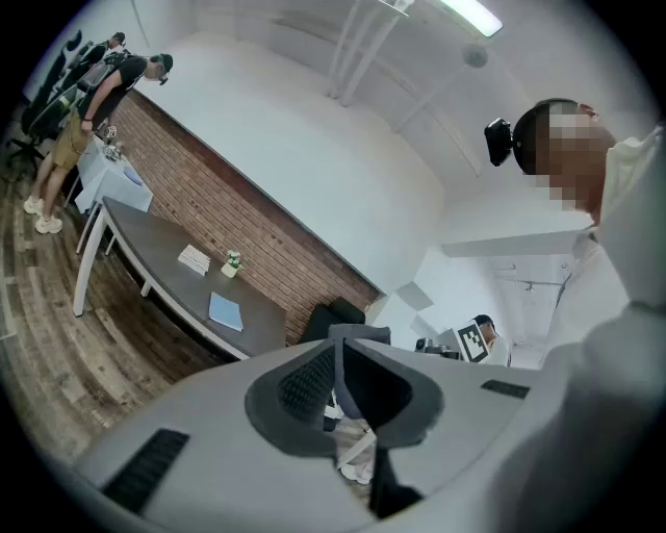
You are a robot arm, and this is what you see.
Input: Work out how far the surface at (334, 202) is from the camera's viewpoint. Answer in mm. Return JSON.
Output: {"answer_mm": 1289}
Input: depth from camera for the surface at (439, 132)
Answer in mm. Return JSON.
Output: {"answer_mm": 1264}
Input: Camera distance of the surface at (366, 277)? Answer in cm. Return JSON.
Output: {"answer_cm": 138.5}
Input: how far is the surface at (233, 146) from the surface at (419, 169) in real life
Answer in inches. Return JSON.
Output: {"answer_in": 79.4}
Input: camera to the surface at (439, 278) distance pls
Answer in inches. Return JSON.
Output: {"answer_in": 54.6}
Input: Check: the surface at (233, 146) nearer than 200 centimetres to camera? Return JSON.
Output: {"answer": true}
